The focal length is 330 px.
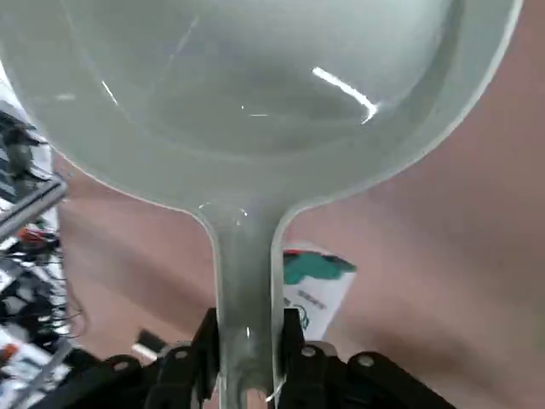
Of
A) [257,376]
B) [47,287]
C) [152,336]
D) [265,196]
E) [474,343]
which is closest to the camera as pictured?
[257,376]

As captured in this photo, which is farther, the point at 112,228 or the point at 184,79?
the point at 112,228

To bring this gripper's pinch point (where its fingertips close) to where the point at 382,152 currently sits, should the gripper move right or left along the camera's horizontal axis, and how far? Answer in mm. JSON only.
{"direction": "right", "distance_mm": 59}

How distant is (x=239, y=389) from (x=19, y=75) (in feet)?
0.519

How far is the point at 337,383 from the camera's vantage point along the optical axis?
3.88 inches

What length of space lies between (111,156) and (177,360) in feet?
0.330

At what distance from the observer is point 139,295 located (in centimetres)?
98.3

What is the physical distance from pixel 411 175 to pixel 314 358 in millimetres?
401

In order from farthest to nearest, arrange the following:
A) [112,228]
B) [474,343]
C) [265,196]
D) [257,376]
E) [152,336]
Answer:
[152,336], [112,228], [474,343], [265,196], [257,376]

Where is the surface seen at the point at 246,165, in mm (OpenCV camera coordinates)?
(-14, -21, 175)

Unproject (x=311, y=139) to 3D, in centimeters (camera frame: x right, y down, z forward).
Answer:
(2.0, -3.6, 17.9)

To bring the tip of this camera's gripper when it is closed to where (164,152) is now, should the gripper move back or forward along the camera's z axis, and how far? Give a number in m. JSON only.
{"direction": "forward", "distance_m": 0.020}

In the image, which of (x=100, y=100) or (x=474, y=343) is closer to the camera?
(x=100, y=100)

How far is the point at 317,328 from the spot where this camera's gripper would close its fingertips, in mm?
80

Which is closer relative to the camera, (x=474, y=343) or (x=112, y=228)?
(x=474, y=343)

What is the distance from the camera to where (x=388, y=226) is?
0.516 metres

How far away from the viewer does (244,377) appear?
0.129 meters

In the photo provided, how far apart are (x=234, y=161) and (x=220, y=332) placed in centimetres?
8.8

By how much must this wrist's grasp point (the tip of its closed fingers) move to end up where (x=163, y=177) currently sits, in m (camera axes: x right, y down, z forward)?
(-0.045, -0.068, 0.004)

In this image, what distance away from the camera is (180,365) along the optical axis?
10.2cm

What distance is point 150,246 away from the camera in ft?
2.608

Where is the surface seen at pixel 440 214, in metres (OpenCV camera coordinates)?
(0.240, 0.012, 0.472)

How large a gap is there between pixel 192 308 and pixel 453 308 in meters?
0.648

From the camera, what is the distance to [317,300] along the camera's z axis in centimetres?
22.2

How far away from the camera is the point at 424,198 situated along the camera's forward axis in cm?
46.5

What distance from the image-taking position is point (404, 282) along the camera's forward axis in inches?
22.73

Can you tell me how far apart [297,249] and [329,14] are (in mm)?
141
